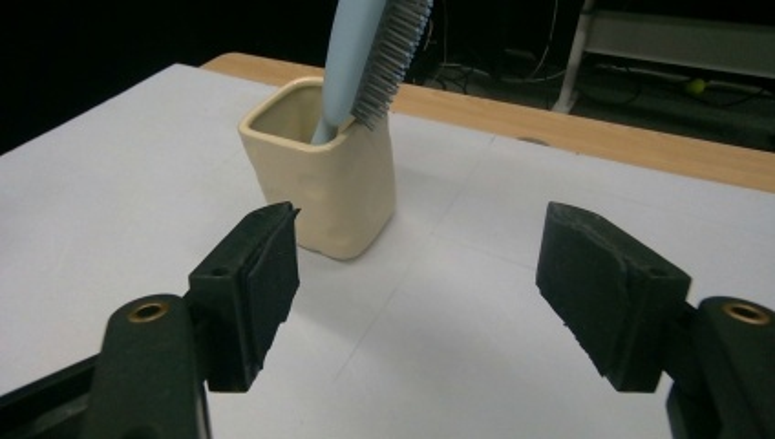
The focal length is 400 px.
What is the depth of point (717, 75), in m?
1.617
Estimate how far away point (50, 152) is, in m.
0.465
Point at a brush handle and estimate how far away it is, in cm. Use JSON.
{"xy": [348, 57], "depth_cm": 20.7}
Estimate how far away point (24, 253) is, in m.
0.348
